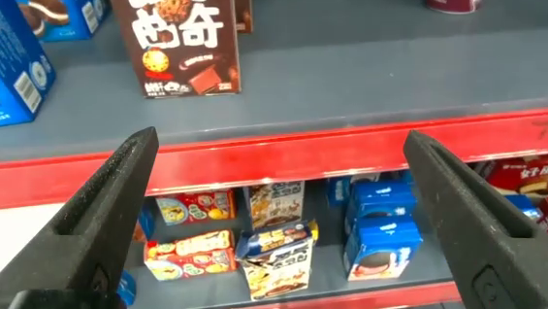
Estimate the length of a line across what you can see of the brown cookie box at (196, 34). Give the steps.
Real span ≈ 8.9 cm
Edge pixels: (124, 39), (236, 32)
Span in the image = √((236 - 124)² + (39 - 32)²) = 112 px
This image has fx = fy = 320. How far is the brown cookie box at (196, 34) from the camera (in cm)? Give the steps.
Distance from the camera = focal length · real span / span in the image = 320 · 8.9 / 112 = 25.4 cm
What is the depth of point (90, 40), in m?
0.359
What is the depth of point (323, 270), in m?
0.546
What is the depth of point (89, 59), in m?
0.332
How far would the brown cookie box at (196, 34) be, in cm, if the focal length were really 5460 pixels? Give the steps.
Distance from the camera = focal length · real span / span in the image = 5460 · 8.9 / 112 = 433.9 cm
